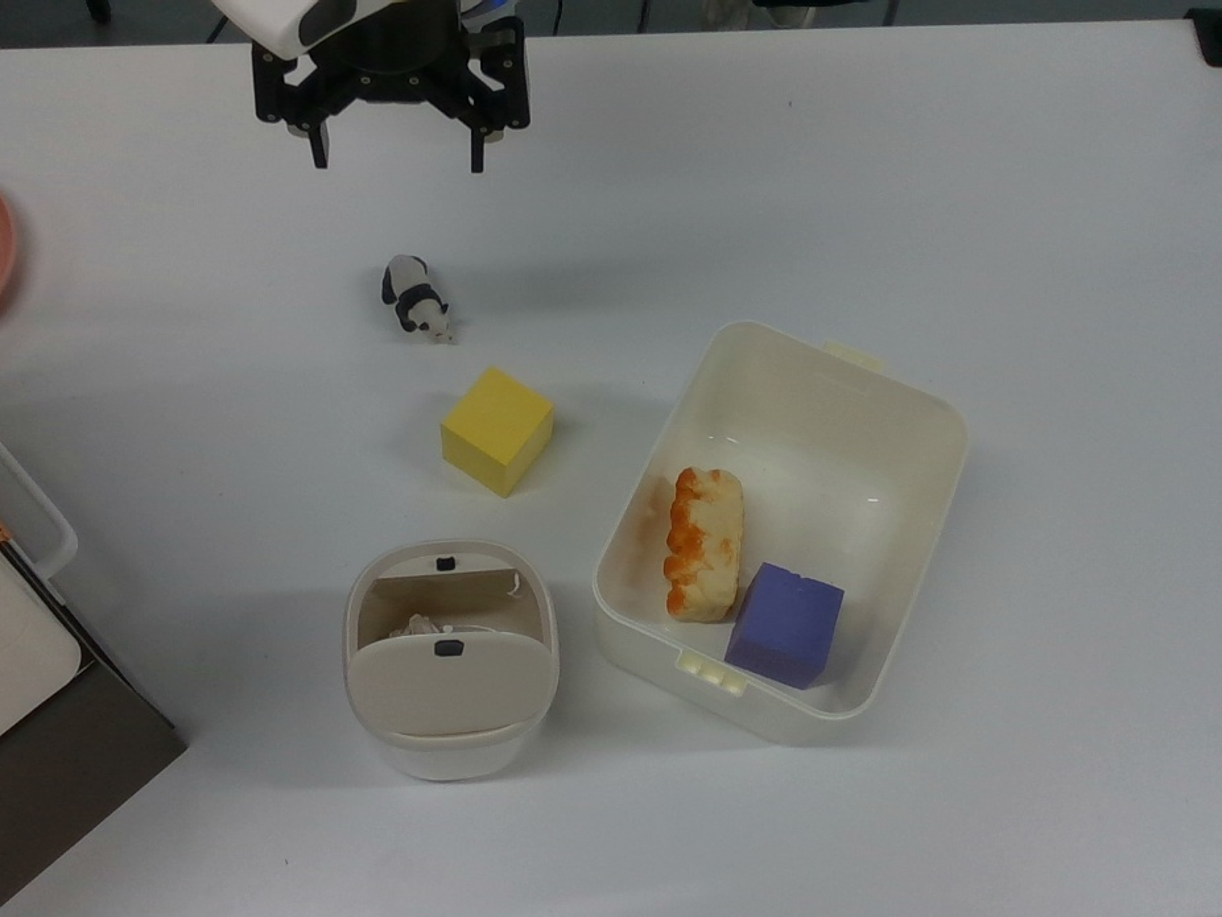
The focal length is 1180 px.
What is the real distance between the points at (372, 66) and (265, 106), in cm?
9.4
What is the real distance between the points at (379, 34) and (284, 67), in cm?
8.3
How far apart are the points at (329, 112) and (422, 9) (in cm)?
11.0
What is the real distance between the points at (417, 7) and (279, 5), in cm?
7.7
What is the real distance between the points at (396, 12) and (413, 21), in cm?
1.3
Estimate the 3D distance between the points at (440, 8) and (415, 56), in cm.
2.8
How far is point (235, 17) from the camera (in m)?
0.513
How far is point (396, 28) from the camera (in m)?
0.561
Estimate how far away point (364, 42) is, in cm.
56.9
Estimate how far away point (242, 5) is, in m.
0.505
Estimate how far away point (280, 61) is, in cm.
62.3
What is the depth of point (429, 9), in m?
0.562
